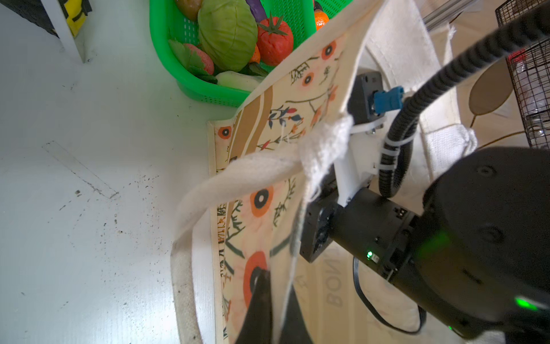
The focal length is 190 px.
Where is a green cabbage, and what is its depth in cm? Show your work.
Pixel: (228, 29)
Edge pixels: (198, 35), (257, 35)
Size in pixels = 257 - 198 = 59 px
Actual size: about 8.6 cm
Depth = focal length * actual size / size in pixels = 190 * 8.6 / 59 = 27.7 cm
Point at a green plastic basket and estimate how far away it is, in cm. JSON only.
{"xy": [182, 32], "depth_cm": 31.8}
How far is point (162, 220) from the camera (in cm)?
26.9
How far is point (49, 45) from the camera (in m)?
0.232
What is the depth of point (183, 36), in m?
0.318
